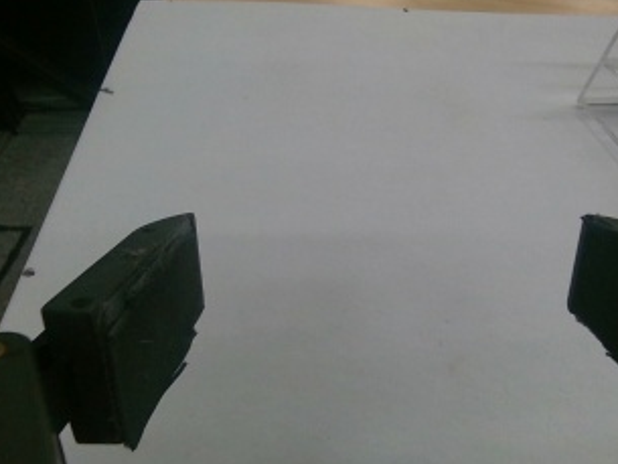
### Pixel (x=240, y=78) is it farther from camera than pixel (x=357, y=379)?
Yep

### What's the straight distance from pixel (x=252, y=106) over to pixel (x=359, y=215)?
9.9 centimetres

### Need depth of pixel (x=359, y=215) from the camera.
19.9 centimetres

